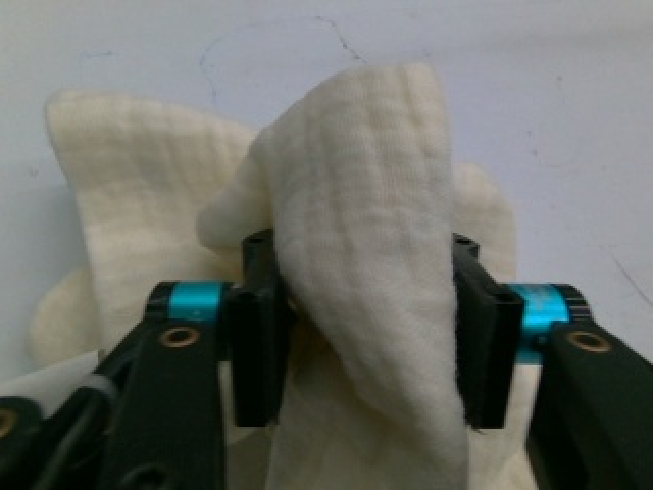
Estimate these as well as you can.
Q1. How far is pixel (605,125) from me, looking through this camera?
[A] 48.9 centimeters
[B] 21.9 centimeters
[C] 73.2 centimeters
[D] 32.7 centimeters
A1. [B]

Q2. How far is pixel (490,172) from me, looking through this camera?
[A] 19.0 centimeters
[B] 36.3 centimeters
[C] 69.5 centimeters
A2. [A]

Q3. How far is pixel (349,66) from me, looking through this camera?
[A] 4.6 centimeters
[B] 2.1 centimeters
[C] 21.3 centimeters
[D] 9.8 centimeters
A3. [C]

